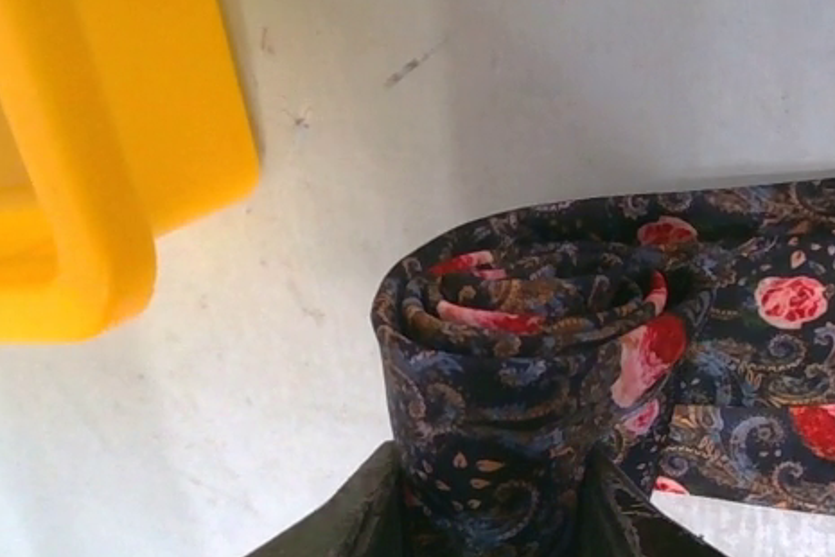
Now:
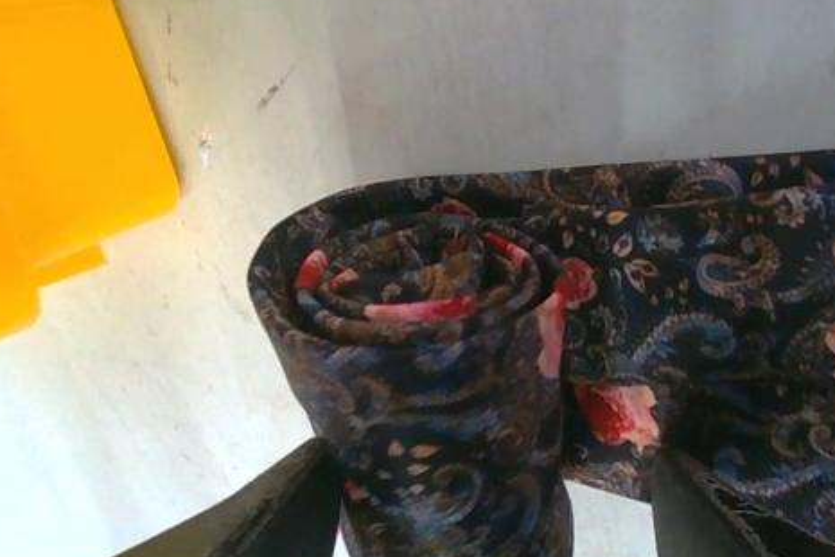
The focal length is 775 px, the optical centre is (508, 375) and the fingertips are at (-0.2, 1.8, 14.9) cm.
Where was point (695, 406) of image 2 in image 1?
out of view
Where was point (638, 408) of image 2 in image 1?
out of view
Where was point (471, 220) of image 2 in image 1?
[687, 241]
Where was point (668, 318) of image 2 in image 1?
out of view
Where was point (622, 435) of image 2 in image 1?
out of view
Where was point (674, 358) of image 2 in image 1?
out of view
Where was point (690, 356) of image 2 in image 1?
out of view
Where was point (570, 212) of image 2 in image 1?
[814, 228]
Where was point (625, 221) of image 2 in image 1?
out of view
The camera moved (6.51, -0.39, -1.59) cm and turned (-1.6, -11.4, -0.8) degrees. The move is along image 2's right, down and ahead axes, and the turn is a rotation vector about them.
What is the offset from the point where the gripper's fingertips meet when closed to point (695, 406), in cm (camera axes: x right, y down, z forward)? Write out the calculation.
Same point in image 1: out of view, so can't triangulate
Depth by eye: about 13.9 cm
Right of the camera = (x - centre x) * depth / focal length = (695 - 508) * 13.9 / 775 = 3.4 cm
Down from the camera = (y - centre y) * depth / focal length = (406 - 375) * 13.9 / 775 = 0.6 cm
From the fingertips = (right, down, depth) - fingertips = (3.4, 0.6, 13.9) - (-0.2, 1.8, 14.9) = (3.6, -1.2, -1.0) cm
Between the fingers? maybe
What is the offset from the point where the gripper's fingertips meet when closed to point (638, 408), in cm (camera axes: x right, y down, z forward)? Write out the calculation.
Same point in image 1: out of view, so can't triangulate
Depth by eye: about 14.6 cm
Right of the camera = (x - centre x) * depth / focal length = (638 - 508) * 14.6 / 775 = 2.4 cm
Down from the camera = (y - centre y) * depth / focal length = (408 - 375) * 14.6 / 775 = 0.6 cm
From the fingertips = (right, down, depth) - fingertips = (2.4, 0.6, 14.6) - (-0.2, 1.8, 14.9) = (2.6, -1.2, -0.3) cm
Between the fingers? maybe
